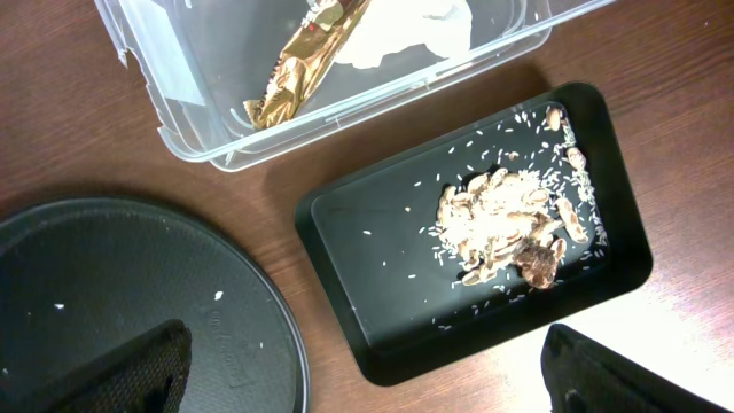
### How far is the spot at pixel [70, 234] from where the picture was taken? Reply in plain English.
Looking through the camera, the spot at pixel [70, 234] is about 34.0 centimetres away.

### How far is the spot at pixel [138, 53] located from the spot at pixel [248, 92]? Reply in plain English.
The spot at pixel [248, 92] lies at a distance from the spot at pixel [138, 53] of about 10.1 centimetres.

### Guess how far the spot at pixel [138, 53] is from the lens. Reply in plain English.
The camera sees the spot at pixel [138, 53] at a depth of 23.4 centimetres.

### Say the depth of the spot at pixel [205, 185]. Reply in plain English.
The spot at pixel [205, 185] has a depth from the camera of 34.0 centimetres.

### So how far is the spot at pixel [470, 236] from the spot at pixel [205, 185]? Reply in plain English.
Taking depth into account, the spot at pixel [470, 236] and the spot at pixel [205, 185] are 24.8 centimetres apart.

